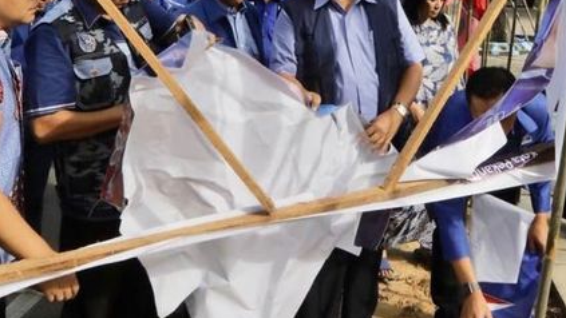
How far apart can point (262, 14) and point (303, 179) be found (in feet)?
5.48

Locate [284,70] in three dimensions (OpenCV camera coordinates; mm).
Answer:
(5, -334, 2922)

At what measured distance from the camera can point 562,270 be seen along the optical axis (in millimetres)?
4130

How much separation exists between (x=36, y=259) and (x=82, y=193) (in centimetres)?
73

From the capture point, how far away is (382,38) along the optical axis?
2992 mm

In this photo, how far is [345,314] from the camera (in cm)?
325

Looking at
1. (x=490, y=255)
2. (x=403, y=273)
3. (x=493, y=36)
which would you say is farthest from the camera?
(x=493, y=36)

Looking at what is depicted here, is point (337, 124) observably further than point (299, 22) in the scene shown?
No

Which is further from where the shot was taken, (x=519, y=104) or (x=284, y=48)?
(x=284, y=48)

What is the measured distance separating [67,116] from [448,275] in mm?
1666

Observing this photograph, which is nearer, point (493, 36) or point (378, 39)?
point (378, 39)

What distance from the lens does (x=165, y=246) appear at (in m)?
1.90

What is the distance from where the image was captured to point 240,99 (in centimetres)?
225

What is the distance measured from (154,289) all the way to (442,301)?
4.92 feet

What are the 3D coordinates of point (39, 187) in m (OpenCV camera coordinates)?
(-0.92, 0.11, 2.99)

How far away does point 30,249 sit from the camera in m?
1.88

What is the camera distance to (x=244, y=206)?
2.12 m

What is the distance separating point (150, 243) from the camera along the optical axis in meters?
1.89

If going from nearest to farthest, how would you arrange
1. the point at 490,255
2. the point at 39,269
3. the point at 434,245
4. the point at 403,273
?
the point at 39,269
the point at 490,255
the point at 434,245
the point at 403,273

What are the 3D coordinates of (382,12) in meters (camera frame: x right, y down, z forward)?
(0.38, -0.57, 3.00)

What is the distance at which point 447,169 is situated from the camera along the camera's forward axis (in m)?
2.05

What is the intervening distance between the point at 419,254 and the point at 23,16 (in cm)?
290

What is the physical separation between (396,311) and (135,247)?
2088mm
